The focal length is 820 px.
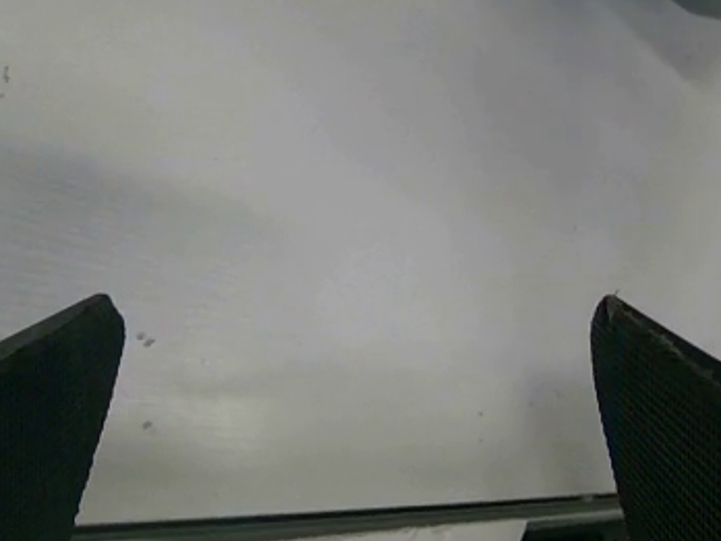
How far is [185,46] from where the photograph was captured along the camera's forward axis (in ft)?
1.024

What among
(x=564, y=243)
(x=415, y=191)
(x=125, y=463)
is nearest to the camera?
(x=125, y=463)

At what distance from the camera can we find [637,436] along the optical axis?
0.391ft

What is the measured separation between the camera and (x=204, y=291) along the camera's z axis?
353mm

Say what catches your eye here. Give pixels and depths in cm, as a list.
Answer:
- table [353, 498]: 46.3 cm

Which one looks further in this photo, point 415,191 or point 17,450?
point 415,191

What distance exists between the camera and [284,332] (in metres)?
0.391

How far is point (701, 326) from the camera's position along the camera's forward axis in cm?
72.0

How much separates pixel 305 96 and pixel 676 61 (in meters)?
0.329

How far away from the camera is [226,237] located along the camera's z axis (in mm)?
352

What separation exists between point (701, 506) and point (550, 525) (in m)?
0.550

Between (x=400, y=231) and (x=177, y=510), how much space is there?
17.2cm

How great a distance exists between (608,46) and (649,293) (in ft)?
0.717

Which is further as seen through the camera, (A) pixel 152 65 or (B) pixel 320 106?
(B) pixel 320 106

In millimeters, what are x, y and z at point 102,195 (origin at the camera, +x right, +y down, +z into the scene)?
(-97, -28, 309)

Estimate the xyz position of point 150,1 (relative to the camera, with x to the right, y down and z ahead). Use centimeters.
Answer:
(-7.8, -10.0, 29.7)

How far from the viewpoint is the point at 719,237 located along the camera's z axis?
695 millimetres

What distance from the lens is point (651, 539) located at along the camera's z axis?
0.115 meters
